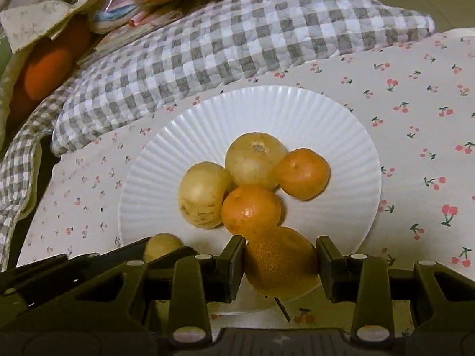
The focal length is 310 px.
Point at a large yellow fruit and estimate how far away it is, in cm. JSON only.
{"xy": [279, 259], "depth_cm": 12.3}
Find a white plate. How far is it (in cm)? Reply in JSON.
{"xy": [302, 118], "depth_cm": 26.9}
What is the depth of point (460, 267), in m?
0.175
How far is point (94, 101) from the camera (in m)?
0.400
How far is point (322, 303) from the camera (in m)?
0.195
